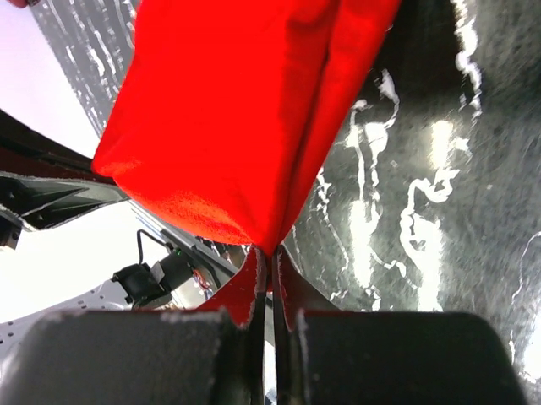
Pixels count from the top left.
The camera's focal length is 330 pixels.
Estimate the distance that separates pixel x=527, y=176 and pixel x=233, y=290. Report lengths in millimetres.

134

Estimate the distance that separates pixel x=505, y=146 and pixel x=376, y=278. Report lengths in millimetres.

142

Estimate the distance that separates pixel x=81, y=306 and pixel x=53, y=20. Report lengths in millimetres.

446

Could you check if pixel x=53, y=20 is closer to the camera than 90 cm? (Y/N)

Y

